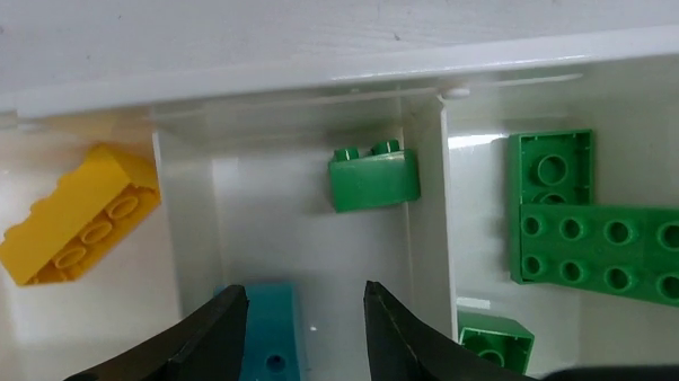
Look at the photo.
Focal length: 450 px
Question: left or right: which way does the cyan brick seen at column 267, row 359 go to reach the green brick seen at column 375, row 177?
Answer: right

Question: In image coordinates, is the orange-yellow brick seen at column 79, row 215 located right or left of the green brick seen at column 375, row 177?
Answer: left

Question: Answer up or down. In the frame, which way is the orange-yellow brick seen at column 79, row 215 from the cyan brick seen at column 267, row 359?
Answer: up

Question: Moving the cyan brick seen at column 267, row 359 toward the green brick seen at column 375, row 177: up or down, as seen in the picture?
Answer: up

